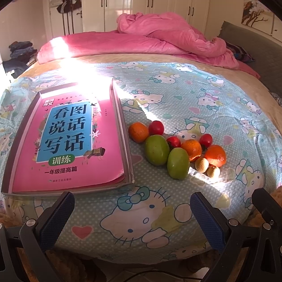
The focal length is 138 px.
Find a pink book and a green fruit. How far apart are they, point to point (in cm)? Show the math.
Pink book: at (69, 145), depth: about 23.3 cm
Green fruit: at (156, 150), depth: about 21.7 cm
Offset across the image: about 15.4 cm
Depth offset = 23.3 - 21.7 = 1.6 cm
Straight-line distance = sqrt(offset across the image^2 + depth offset^2) = sqrt(15.4^2 + 1.6^2) = 15.5 cm
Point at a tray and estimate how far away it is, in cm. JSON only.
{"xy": [122, 125], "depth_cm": 23.2}
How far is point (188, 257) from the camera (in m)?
0.209
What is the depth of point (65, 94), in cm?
32.7
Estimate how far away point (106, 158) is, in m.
0.220
